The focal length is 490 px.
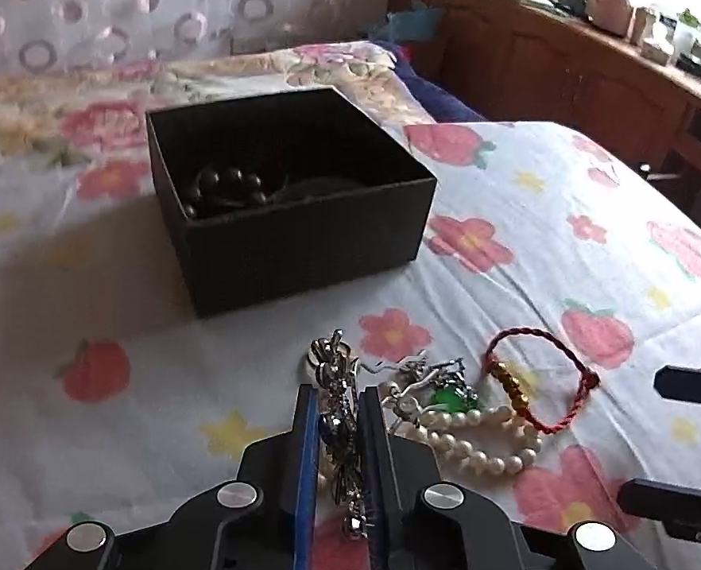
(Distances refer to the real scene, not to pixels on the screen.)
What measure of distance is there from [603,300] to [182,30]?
2.010 meters

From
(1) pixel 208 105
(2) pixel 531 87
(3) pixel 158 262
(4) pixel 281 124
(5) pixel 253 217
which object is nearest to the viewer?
(5) pixel 253 217

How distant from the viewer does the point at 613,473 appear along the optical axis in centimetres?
19.0

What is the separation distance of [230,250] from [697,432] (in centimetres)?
26.0

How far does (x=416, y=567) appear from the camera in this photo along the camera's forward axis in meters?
0.069

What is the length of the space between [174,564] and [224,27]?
216.2cm

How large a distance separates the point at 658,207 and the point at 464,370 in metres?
0.301

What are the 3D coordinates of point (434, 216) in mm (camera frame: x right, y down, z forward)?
(55, -45, 317)

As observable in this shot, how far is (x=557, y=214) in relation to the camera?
13.48 inches

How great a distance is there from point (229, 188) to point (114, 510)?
0.188 metres

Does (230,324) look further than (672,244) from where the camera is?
No

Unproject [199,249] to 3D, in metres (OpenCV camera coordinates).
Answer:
(-0.064, -0.015, 0.200)

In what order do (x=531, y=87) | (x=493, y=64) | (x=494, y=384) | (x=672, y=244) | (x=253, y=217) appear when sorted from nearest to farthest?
(x=253, y=217), (x=494, y=384), (x=672, y=244), (x=531, y=87), (x=493, y=64)

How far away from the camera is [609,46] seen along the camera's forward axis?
118.7 cm

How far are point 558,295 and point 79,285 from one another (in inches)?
10.76

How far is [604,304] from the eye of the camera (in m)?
0.275

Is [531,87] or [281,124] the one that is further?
[531,87]

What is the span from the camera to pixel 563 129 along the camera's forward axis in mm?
474

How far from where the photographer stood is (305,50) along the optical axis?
1309 mm

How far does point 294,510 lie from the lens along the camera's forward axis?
3.01 inches

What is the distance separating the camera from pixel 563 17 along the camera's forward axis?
1.391 metres

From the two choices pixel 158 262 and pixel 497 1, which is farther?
pixel 497 1

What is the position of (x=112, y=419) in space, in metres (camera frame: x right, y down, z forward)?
(-0.100, 0.057, 0.183)
